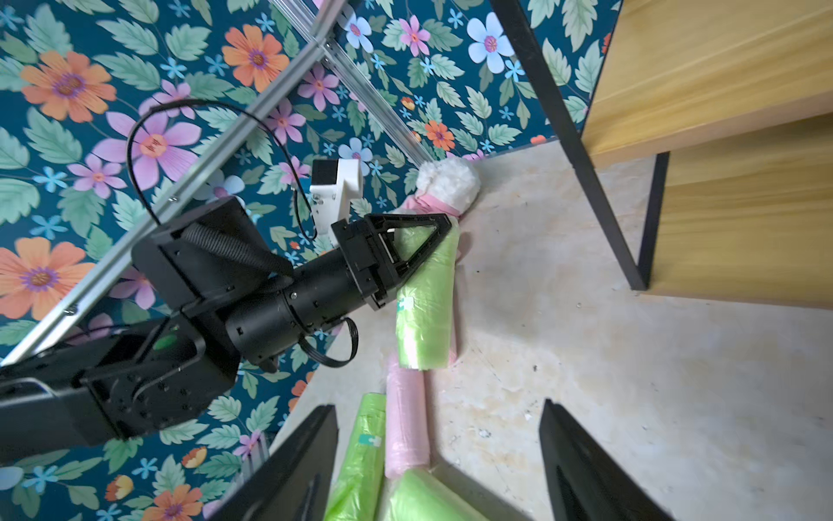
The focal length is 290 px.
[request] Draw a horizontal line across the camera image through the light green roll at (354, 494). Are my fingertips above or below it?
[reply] above
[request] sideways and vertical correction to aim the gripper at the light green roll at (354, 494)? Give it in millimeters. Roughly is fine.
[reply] left: 84 mm; down: 270 mm
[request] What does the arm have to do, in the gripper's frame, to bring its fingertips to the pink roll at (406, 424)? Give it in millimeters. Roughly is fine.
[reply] left: 29 mm; down: 226 mm; forward: 156 mm
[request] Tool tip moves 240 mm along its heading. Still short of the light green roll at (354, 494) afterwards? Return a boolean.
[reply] false
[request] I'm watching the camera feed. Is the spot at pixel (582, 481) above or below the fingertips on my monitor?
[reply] below
